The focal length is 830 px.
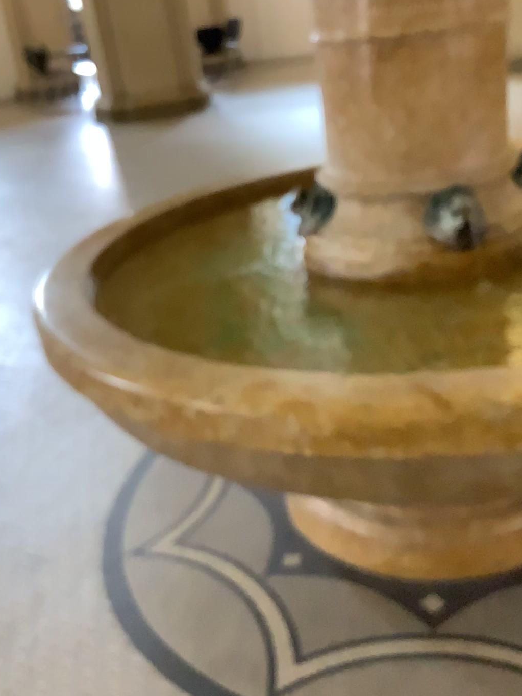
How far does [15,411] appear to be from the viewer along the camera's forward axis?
131 inches

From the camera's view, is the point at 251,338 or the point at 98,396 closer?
the point at 98,396

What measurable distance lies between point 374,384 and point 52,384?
8.01 feet

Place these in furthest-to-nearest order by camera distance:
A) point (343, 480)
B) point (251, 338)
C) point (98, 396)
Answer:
point (251, 338) → point (98, 396) → point (343, 480)

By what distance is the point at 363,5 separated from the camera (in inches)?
70.2

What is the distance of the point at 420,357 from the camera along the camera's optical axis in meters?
1.80

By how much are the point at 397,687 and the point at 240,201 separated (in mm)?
1684

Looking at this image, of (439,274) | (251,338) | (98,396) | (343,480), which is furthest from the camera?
(251,338)

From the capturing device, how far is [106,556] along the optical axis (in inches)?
93.4

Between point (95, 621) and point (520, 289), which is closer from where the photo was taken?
point (520, 289)

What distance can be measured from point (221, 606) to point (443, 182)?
3.88 ft

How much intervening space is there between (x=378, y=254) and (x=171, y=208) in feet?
3.19

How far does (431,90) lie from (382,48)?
0.47 ft

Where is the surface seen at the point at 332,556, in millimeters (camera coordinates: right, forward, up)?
(191, 2213, -558)

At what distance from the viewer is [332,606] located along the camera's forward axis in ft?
6.77

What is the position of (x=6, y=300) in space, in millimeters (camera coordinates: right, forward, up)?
(-1381, 4590, 258)

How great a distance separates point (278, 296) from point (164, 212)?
0.61 m

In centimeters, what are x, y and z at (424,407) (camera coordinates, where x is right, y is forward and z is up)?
(26, 131, -9)

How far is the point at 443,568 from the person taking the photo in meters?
2.09

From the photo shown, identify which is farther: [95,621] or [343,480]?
[95,621]

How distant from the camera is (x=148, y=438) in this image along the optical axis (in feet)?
5.21

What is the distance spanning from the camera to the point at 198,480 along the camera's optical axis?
106 inches

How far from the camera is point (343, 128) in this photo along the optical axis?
6.37 feet
